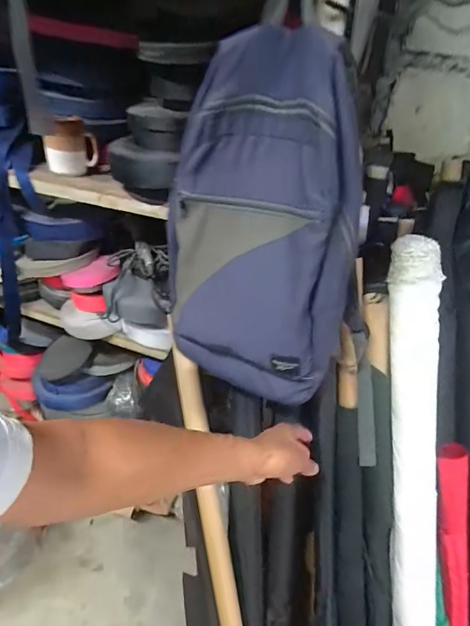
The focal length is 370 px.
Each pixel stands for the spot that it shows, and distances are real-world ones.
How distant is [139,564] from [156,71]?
1.368m

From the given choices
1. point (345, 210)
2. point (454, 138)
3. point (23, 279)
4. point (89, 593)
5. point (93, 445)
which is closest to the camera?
point (93, 445)

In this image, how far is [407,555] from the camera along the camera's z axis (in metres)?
0.716

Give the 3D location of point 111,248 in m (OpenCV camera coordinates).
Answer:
(-0.296, -0.155, 0.882)

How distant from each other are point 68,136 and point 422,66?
2.408 feet

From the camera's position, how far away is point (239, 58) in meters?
0.463

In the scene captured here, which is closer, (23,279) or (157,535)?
(23,279)

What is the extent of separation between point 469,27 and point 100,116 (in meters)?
0.783

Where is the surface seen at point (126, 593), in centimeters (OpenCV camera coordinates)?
(-33.7, 87.0, 114.5)

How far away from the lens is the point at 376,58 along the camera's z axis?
819mm

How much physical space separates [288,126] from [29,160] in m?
0.601

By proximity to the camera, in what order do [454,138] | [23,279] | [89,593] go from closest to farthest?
[454,138], [23,279], [89,593]

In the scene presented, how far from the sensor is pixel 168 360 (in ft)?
2.815

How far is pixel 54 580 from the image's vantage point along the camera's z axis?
116.0 cm

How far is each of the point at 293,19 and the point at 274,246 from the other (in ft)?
0.957

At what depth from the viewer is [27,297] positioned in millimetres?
991

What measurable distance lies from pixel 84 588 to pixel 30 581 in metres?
0.167

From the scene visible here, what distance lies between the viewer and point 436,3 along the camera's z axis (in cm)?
71.8

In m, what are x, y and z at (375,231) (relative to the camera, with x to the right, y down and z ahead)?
(0.286, -0.166, 0.750)

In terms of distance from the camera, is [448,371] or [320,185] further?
[448,371]

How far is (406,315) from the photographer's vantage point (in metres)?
0.592

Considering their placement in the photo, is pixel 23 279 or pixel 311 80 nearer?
pixel 311 80

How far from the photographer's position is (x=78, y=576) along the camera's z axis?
117.4cm
